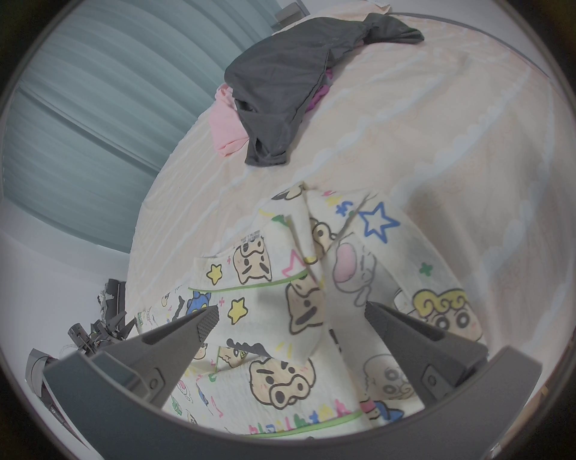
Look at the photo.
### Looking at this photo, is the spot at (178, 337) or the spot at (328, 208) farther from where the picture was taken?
spot at (328, 208)

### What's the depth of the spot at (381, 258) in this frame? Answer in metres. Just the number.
0.089

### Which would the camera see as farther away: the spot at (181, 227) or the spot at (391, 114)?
spot at (181, 227)

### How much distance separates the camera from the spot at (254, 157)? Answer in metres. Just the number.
0.201

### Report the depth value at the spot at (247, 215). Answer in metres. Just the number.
0.177

